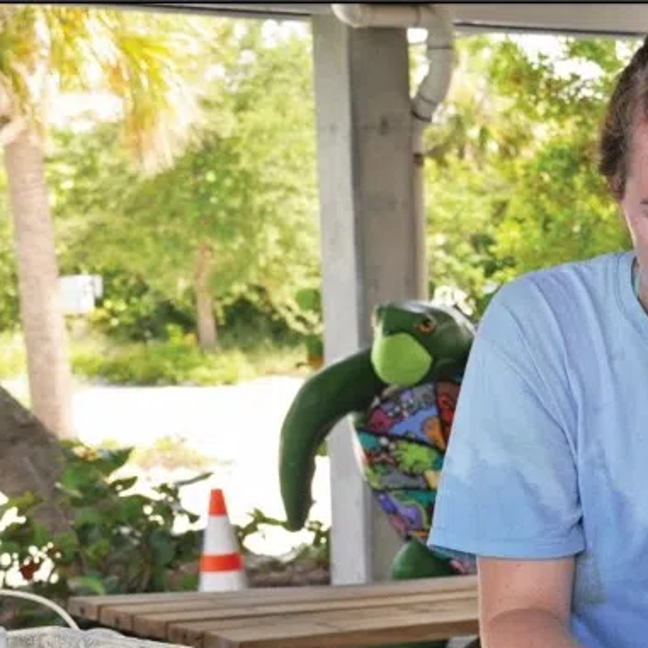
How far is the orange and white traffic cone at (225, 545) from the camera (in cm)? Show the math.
Opposite edges: (221, 488), (221, 591)
True size ≈ 31.3 cm
Size in pixels = 591 - 488 = 103 px
Focal length ≈ 1900 px
Depth = focal length × true size / size in pixels = 1900 × 31.3 / 103 = 577.4 cm
